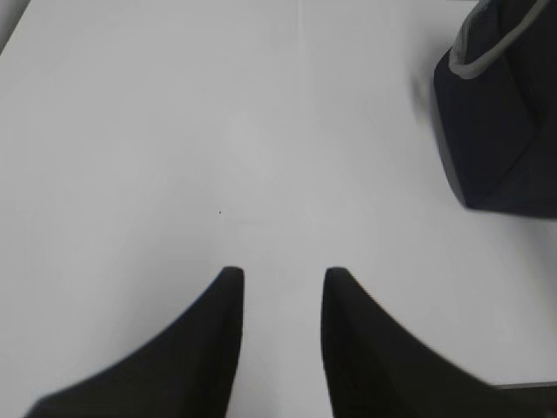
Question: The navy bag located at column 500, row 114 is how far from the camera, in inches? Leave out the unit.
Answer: 15.5

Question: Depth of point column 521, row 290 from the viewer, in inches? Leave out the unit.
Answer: 14.6

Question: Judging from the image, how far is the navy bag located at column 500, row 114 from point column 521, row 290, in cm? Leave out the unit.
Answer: 15.7

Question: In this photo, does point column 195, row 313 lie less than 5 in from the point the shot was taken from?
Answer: Yes.

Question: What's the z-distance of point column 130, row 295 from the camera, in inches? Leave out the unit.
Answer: 13.8

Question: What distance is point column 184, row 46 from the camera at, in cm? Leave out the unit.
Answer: 55.9

